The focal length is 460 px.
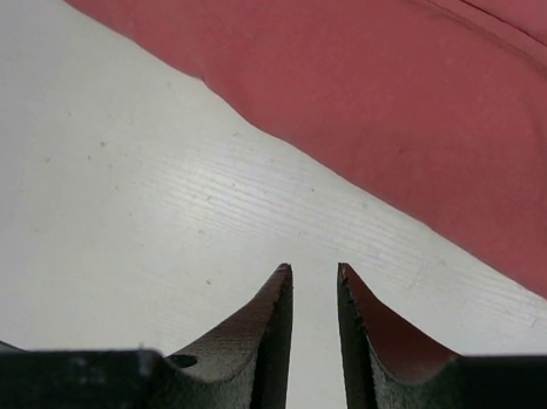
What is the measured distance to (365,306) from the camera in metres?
0.106

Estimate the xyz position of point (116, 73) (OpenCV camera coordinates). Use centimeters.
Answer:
(-10.5, -8.9, 32.3)

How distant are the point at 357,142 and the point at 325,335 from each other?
131mm

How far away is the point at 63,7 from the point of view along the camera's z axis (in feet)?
1.074

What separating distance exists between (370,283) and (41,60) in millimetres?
275

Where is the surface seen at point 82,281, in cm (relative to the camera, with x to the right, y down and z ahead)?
(-14.4, 5.9, 36.4)

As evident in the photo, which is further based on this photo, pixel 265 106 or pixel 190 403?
pixel 265 106

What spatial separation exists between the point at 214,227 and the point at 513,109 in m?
0.199

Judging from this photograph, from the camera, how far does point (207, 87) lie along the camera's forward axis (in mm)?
304

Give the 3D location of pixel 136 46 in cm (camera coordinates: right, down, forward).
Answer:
(-9.0, -10.5, 31.5)

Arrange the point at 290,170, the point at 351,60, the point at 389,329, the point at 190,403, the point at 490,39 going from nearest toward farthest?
the point at 190,403
the point at 389,329
the point at 490,39
the point at 351,60
the point at 290,170

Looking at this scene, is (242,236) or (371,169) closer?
(371,169)

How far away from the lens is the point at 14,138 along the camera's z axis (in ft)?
1.185

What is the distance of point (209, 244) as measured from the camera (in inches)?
12.69

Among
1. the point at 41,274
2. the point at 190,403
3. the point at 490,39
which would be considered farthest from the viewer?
the point at 41,274

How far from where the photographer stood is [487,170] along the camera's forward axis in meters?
0.246

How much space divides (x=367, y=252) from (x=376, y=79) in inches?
4.16

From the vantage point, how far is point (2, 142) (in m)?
0.366

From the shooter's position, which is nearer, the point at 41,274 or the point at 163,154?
the point at 163,154

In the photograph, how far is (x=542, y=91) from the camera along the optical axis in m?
0.228

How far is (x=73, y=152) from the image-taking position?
13.64 inches

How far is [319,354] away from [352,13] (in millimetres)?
217

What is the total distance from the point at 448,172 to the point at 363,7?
0.345 ft
